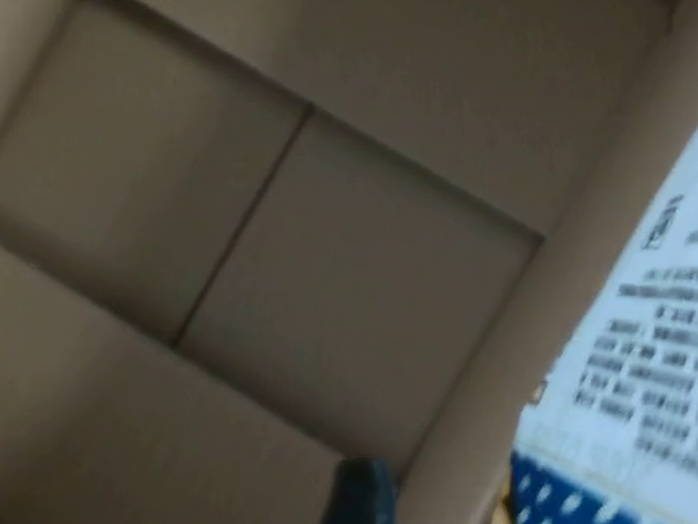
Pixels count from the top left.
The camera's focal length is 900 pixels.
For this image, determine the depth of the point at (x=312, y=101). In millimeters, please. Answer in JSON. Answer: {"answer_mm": 335}
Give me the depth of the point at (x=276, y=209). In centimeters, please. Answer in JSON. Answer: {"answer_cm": 33.8}
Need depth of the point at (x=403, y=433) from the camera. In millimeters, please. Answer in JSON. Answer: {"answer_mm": 328}
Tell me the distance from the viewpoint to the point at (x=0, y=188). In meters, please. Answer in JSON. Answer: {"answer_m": 0.343}
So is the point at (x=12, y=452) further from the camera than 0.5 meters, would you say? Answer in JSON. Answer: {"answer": false}
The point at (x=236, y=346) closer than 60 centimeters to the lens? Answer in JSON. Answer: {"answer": true}
